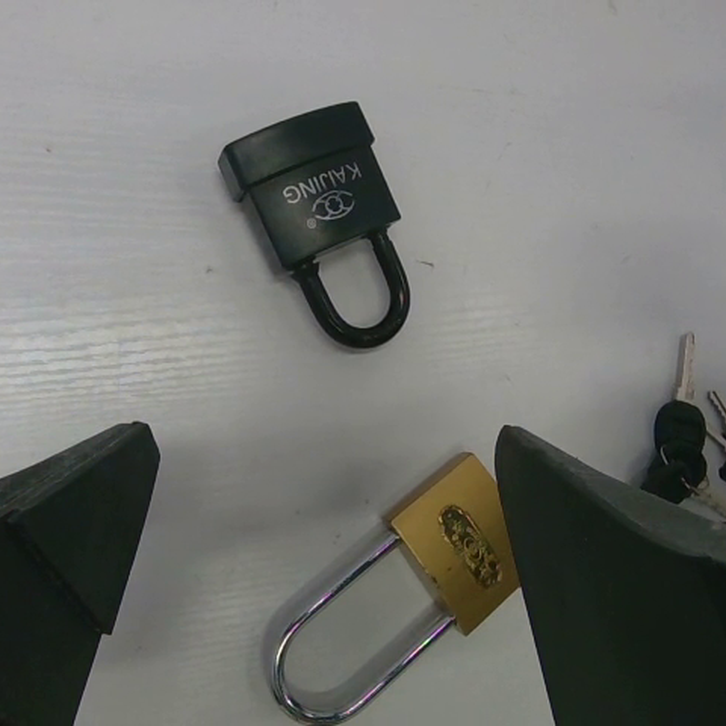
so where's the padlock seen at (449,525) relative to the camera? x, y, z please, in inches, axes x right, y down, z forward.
[1.7, 2.4, 9.0]
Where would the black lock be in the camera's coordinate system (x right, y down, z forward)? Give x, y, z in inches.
[-0.4, -2.7, 8.3]
